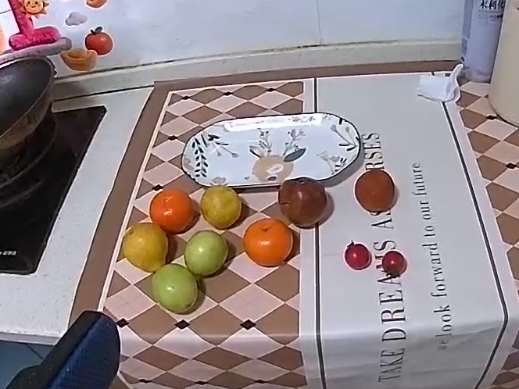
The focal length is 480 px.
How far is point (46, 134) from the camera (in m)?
0.739
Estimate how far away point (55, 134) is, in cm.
77.2
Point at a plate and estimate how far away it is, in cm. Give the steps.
Position in the image: (268, 148)
Edge pixels: (181, 157), (360, 144)
Apparent size = sqrt((360 - 181)^2 + (157 - 144)^2) = 179 px
Actual size ≈ 27.8 cm
Distance = focal length * actual size / apparent size = 480 * 27.8 / 179 = 74.5 cm
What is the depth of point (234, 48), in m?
0.901
